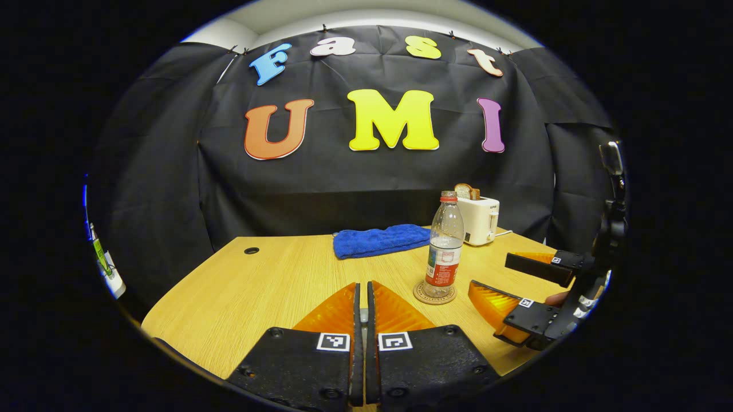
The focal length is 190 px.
Depth estimate for the spot at (461,284), please. Tell me briefly. -> The spot at (461,284) is at a depth of 31.8 cm.
Can you tell how far the spot at (294,290) is from the camera? Tell me briefly. -> The camera depth at the spot at (294,290) is 32.5 cm.
Find the distance between the spot at (299,92) and the camera. Answer in a sentence. -> The picture puts the spot at (299,92) at a depth of 58.0 cm.
How far is the spot at (272,115) from me, looking through this camera? Answer in a sentence. -> From the look of it, the spot at (272,115) is 58.3 cm from the camera.
distance from camera to the spot at (271,142)? Answer in a sentence. -> Looking through the camera, the spot at (271,142) is about 59.5 cm away.
